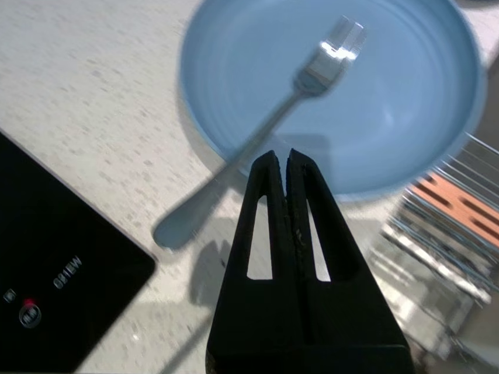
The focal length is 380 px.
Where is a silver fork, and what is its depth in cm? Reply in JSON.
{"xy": [337, 51], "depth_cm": 25.7}
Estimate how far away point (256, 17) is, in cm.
26.4
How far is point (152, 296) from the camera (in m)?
0.223
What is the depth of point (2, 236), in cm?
23.5
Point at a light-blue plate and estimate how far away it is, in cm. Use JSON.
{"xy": [394, 119], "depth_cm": 23.9}
